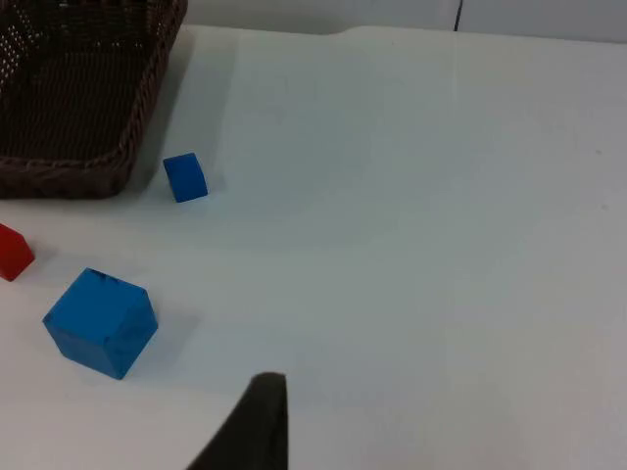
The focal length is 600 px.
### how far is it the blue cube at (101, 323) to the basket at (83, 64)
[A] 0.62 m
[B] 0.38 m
[B]

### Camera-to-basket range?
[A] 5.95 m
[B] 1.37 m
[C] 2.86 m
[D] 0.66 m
[D]

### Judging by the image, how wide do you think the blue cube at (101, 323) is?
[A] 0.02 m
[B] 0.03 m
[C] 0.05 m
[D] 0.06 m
[D]

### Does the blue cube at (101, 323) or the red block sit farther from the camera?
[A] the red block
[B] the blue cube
[A]

